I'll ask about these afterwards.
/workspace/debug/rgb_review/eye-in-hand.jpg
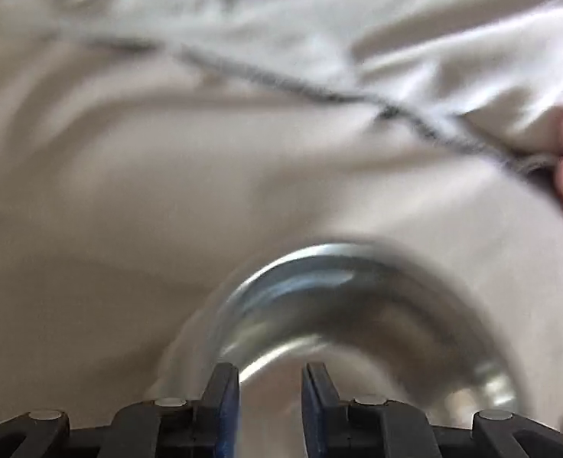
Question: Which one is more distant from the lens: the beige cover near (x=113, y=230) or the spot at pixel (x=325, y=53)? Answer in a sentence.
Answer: Of the beige cover near (x=113, y=230) and the spot at pixel (x=325, y=53), the one sitting further away is the spot at pixel (x=325, y=53).

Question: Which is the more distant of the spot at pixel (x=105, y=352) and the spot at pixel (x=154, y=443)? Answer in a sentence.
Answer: From the camera's viewpoint, the farther of the spot at pixel (x=105, y=352) and the spot at pixel (x=154, y=443) is the spot at pixel (x=105, y=352).

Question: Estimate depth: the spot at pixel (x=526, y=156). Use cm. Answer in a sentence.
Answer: Seen from the camera, the spot at pixel (x=526, y=156) lies at a depth of 56.0 centimetres.

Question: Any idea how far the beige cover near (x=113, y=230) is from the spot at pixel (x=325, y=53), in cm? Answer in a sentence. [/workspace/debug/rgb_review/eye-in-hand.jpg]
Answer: The 3D distance between the beige cover near (x=113, y=230) and the spot at pixel (x=325, y=53) comes to 26.0 centimetres.

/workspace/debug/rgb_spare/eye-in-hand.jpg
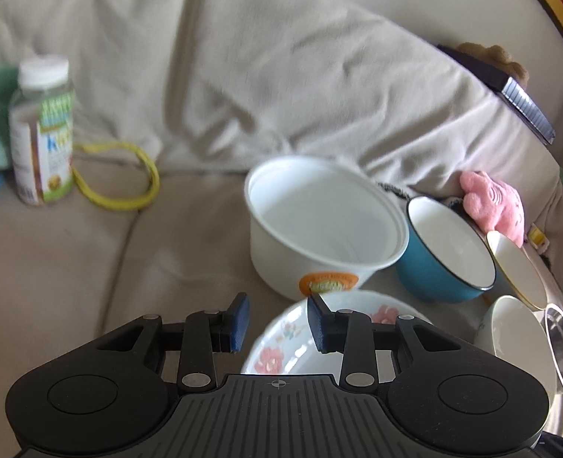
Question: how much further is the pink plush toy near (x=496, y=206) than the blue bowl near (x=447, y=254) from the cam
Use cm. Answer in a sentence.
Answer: Depth-wise, the pink plush toy near (x=496, y=206) exceeds the blue bowl near (x=447, y=254) by 14.0 centimetres.

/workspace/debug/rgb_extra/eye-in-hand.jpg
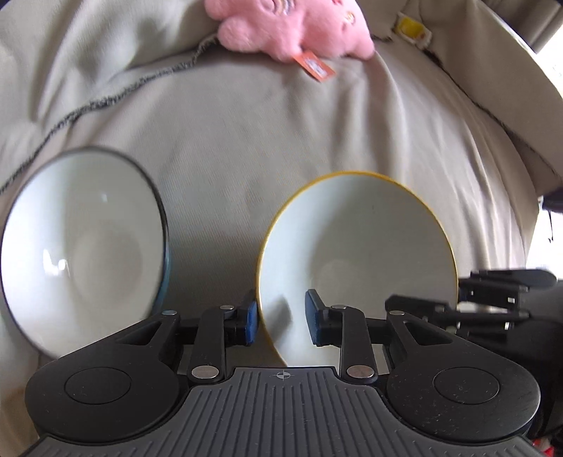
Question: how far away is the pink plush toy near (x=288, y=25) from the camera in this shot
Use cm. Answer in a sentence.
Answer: Looking through the camera, the pink plush toy near (x=288, y=25) is about 24.2 centimetres away.

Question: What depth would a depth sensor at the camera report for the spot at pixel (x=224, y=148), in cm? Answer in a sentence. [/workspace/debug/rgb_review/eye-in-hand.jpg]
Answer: The range from the camera to the spot at pixel (x=224, y=148) is 37.6 centimetres.

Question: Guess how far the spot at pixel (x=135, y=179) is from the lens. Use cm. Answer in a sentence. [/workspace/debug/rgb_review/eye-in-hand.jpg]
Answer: The distance between the lens and the spot at pixel (x=135, y=179) is 33.3 centimetres.

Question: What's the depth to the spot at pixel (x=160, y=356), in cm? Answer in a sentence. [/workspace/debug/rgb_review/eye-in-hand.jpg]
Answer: The camera sees the spot at pixel (x=160, y=356) at a depth of 27.6 centimetres.

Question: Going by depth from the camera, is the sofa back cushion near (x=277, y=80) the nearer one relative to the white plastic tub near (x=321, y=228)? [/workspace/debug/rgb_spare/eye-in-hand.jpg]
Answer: No

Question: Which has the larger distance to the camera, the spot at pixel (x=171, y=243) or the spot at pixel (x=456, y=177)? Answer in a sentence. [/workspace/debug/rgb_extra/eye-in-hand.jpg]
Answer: Of the spot at pixel (x=171, y=243) and the spot at pixel (x=456, y=177), the one sitting further away is the spot at pixel (x=456, y=177).

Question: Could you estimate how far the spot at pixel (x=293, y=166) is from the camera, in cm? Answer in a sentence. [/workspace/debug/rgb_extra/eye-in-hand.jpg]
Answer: The spot at pixel (x=293, y=166) sits 24.1 centimetres from the camera.

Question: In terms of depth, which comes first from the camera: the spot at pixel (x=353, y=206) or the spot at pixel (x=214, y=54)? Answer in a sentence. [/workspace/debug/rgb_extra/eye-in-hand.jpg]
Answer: Between the spot at pixel (x=353, y=206) and the spot at pixel (x=214, y=54), the one that comes first in depth is the spot at pixel (x=353, y=206).

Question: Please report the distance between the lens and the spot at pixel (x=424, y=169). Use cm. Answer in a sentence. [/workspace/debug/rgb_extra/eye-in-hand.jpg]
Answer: The spot at pixel (x=424, y=169) lies at roughly 28.2 centimetres from the camera.

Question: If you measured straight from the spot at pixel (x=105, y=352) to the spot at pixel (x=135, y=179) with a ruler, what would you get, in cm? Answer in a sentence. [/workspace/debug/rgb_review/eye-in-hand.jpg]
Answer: The spot at pixel (x=105, y=352) and the spot at pixel (x=135, y=179) sit about 11.2 centimetres from each other.

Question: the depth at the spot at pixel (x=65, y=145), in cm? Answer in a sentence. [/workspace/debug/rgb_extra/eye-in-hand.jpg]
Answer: Seen from the camera, the spot at pixel (x=65, y=145) lies at a depth of 20.0 centimetres.

